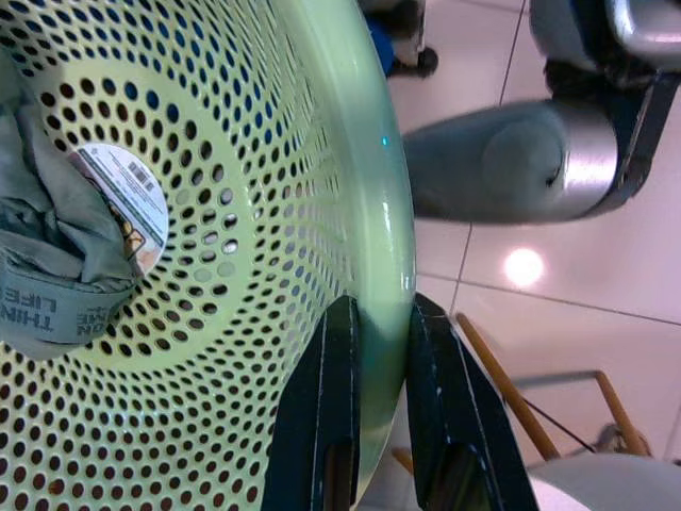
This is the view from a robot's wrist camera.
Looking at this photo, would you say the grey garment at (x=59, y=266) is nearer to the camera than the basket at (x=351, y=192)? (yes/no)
no
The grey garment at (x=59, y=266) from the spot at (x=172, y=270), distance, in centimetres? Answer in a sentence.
Taking depth into account, the grey garment at (x=59, y=266) and the spot at (x=172, y=270) are 4.7 cm apart.
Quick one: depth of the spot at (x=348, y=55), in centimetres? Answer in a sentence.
Relative to the camera, the spot at (x=348, y=55) sits at a depth of 8.7 cm.
